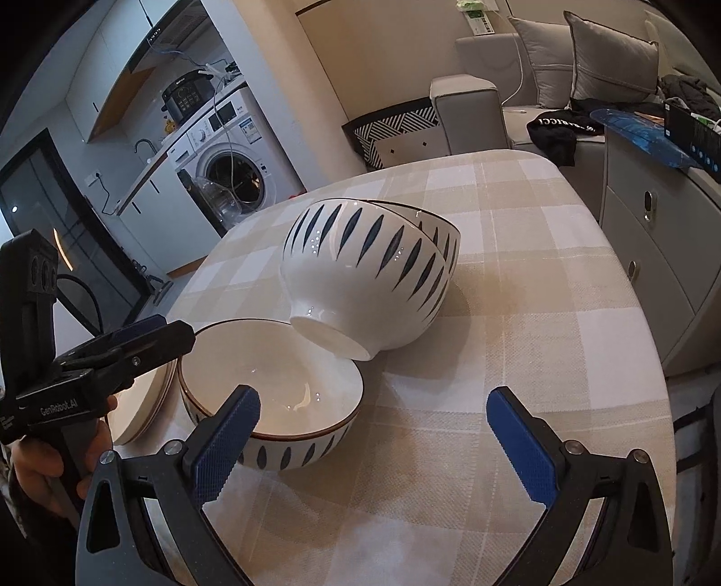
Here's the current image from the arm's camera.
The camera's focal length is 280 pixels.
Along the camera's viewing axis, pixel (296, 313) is 15.3 cm out.
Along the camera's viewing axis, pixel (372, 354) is 16.2 cm out.
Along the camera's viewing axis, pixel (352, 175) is 129.2 cm out.
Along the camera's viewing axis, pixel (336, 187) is 48.7 cm out.
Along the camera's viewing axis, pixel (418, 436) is 16.1 cm out.
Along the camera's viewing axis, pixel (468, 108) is 54.8 cm out.
